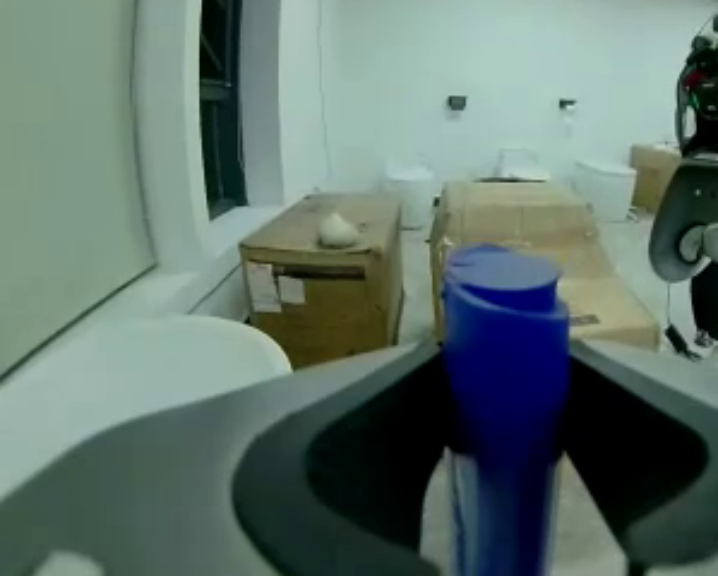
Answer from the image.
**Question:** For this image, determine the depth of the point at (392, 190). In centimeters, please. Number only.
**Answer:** 261.6

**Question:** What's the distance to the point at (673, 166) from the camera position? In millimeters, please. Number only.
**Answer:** 2120

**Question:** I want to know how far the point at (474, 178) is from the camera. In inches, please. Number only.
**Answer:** 117.9

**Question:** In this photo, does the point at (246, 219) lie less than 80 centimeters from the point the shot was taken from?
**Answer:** no

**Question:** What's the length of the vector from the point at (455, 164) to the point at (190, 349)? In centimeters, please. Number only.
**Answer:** 271.3

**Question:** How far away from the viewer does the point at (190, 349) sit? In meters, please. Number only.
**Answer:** 0.819

